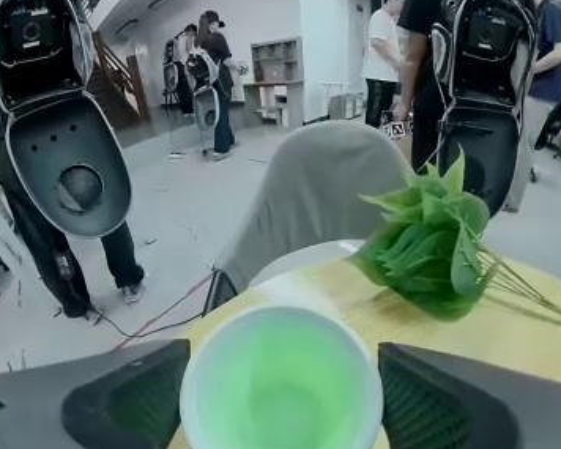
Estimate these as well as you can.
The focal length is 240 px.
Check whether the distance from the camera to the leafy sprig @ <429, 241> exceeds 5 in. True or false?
True
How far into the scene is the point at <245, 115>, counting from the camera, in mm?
The camera is 3920 mm from the point at <245, 115>.
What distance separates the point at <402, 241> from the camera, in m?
Looks like 0.20 m.
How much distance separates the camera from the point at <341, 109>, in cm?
It's 377 cm away.
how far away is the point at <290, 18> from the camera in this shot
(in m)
Roughly 2.81 m from the viewpoint.
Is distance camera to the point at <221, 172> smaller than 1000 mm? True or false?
False
